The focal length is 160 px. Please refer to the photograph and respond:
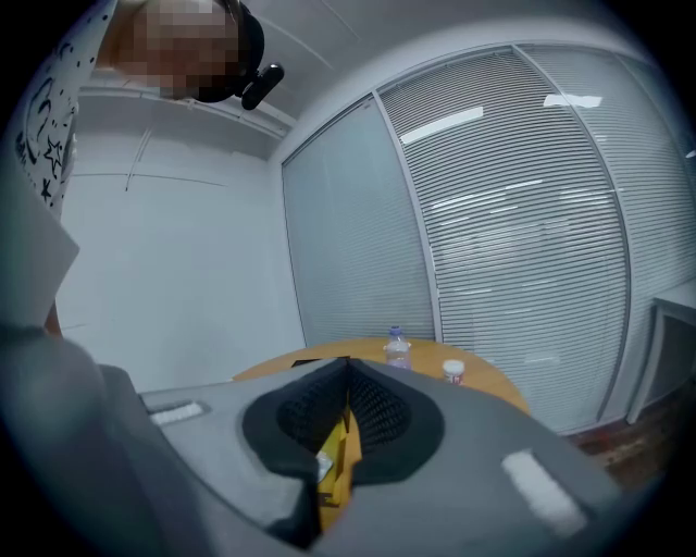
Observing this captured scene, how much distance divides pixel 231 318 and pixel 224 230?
738mm

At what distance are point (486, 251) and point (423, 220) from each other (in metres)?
0.340

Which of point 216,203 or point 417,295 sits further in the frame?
point 216,203

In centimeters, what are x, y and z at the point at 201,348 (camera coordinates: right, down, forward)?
(-104.8, 51.6, 88.3)

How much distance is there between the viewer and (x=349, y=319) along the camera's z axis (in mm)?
1101

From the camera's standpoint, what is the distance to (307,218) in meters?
1.281

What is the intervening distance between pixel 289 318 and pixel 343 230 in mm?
940

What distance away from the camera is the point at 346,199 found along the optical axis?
1.046 metres

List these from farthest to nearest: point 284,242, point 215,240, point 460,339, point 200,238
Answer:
point 284,242 → point 215,240 → point 200,238 → point 460,339

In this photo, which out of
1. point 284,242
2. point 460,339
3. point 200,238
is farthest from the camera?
point 284,242

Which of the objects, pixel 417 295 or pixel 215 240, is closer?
pixel 417 295

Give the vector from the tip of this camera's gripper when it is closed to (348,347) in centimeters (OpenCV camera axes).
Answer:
(0.5, 34.3, 76.3)

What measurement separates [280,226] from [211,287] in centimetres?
80.9

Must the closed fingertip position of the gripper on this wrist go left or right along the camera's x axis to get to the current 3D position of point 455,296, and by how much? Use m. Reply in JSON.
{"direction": "right", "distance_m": 0.524}

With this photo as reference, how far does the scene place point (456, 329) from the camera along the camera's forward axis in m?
0.717

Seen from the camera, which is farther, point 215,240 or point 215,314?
point 215,240

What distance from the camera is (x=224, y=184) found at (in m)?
1.207

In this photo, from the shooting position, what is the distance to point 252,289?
1.287 meters

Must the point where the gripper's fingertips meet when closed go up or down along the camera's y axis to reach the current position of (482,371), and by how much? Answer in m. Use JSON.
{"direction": "down", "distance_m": 0.244}

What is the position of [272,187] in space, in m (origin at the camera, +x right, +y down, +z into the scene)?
(-0.822, -0.955, 1.552)

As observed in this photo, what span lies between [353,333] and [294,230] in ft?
3.278

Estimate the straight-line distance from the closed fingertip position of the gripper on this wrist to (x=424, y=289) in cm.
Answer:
80.6

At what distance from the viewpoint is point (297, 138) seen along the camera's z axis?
4.278 ft

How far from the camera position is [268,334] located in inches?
51.14

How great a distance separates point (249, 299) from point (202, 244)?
589mm

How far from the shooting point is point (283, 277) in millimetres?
1468

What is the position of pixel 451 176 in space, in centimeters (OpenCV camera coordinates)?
(51.4, -49.8, 66.9)
